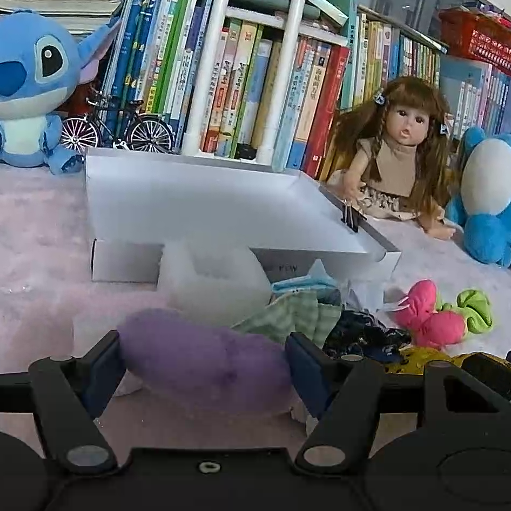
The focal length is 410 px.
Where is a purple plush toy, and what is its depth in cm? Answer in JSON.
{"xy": [227, 370], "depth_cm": 13.1}
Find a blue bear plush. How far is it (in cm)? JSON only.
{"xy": [509, 219], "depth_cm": 50.5}
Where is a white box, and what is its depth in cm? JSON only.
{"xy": [146, 199], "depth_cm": 42.3}
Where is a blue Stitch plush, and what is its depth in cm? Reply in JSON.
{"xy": [20, 68], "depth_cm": 35.1}
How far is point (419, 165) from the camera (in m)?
0.544
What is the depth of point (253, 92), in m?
0.587
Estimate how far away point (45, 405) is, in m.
0.075
